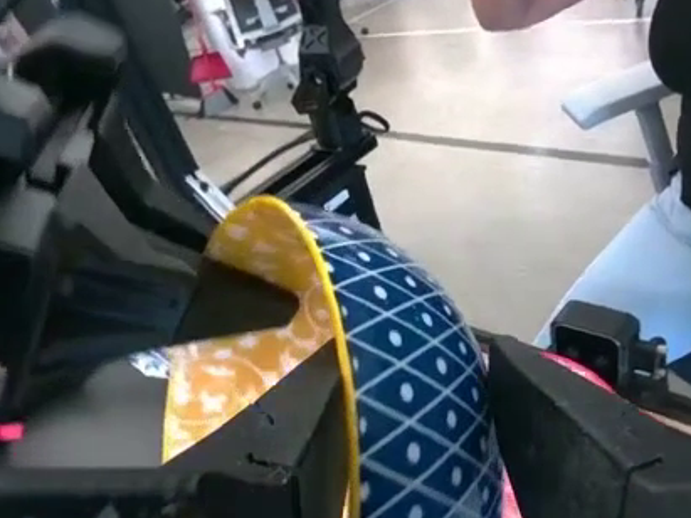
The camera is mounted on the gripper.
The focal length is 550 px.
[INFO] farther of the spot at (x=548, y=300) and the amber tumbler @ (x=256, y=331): not visible
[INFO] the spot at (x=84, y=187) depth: 14.8 cm
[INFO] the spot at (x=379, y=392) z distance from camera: 8.7 cm
